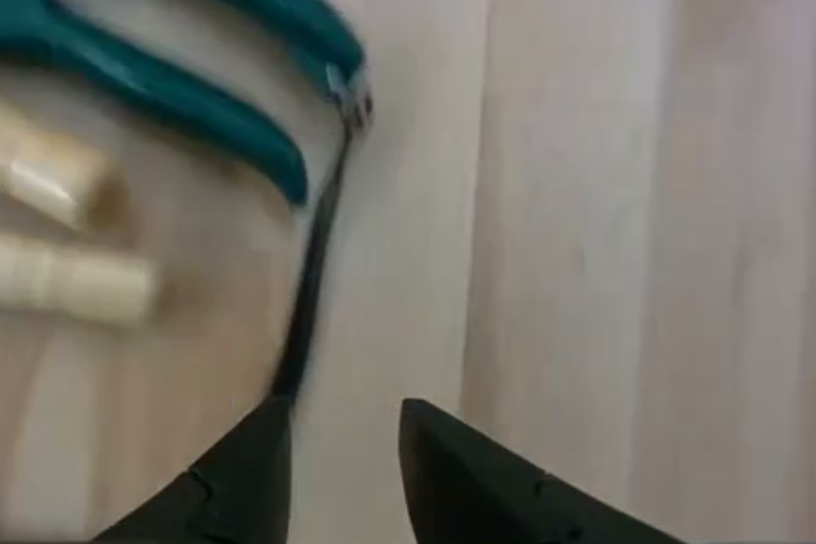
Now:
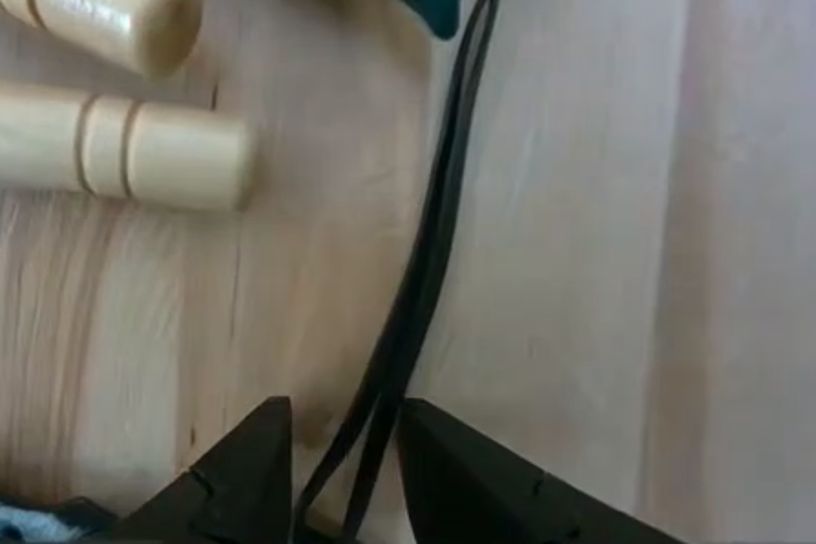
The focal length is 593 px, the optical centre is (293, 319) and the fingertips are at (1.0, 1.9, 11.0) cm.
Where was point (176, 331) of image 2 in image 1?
[94, 421]
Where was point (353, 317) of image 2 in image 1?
[234, 409]
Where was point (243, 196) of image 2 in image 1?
[150, 313]
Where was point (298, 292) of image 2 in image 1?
[193, 390]
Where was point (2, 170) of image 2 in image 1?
out of view
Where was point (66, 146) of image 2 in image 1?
[14, 272]
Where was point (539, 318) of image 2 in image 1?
[375, 412]
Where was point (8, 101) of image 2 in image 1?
out of view
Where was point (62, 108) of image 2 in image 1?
[12, 244]
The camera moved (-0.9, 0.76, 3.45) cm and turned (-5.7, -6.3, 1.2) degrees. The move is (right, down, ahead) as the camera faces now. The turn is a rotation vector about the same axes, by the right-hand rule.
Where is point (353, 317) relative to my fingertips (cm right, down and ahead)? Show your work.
In image 1: (234, 409)
Lens distortion: small
With the camera's turn undone = (234, 409) rotated by (5.7, 6.3, -1.2) degrees = (301, 350)
Parallax in x = 301 - 353 = -52 px
Pixels from centre = 301 - 293 = 8 px
Depth = (focal length * move right - pixels from centre * move ahead) / parallax = (593 * (-0.9) - 8 * 3.45) / (-52) = (-533.7 - 27.6) / (-52) = -561.3 / (-52) = 10.8 cm
Right of the camera = (x - centre x) * depth / focal length = (353 - 293) * 10.8 / 593 = 1.1 cm
Down from the camera = (y - centre y) * depth / focal length = (317 - 319) * 10.8 / 593 = 0.0 cm
From the fingertips = (right, down, depth) - fingertips = (1.1, 0.0, 10.8) - (1.0, 1.9, 11.0) = (0.1, -1.9, -0.2) cm
Would the fingertips close on that exact spot? no
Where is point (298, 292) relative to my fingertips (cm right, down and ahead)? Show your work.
In image 1: (193, 390)
Lens distortion: small
With the camera's turn undone = (193, 390) rotated by (5.7, 6.3, -1.2) degrees = (260, 331)
Parallax in y = 331 - 292 = 39 px
Pixels from centre = 331 - 319 = 12 px
Depth = (focal length * move down - pixels from centre * move ahead) / parallax = (593 * 0.76 - 12 * 3.45) / 39 = (450.68 - 41.4) / 39 = 409.28 / 39 = 10.5 cm
Right of the camera = (x - centre x) * depth / focal length = (298 - 293) * 10.5 / 593 = 0.1 cm
Down from the camera = (y - centre y) * depth / focal length = (292 - 319) * 10.5 / 593 = -0.5 cm
From the fingertips = (right, down, depth) - fingertips = (0.1, -0.5, 10.5) - (1.0, 1.9, 11.0) = (-0.9, -2.4, -0.5) cm
Would the fingertips close on that exact spot? no
